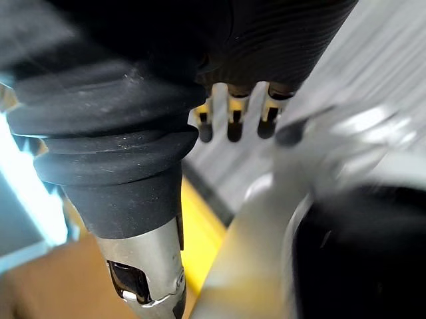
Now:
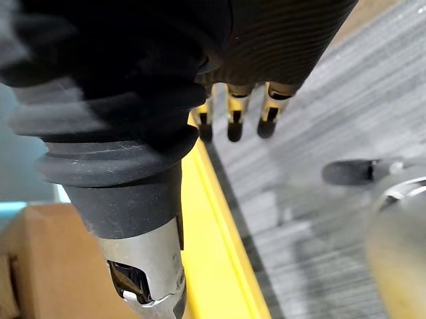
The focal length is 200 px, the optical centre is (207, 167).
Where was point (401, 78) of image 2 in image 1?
hidden
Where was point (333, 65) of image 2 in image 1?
hidden
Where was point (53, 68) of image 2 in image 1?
on the gripper
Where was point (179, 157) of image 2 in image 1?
on the gripper
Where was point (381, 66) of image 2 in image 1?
hidden
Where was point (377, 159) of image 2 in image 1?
[309, 113]
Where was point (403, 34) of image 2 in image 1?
out of view
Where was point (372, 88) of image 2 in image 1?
hidden
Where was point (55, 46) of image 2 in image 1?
on the gripper
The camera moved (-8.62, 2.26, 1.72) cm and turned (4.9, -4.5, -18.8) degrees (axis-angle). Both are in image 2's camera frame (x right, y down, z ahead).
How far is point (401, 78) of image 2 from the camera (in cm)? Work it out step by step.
Match in image 1: hidden, so can't triangulate
Depth ≈ 47.7 cm
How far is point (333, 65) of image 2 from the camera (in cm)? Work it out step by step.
Match in image 1: hidden, so can't triangulate
Depth ≈ 54.8 cm
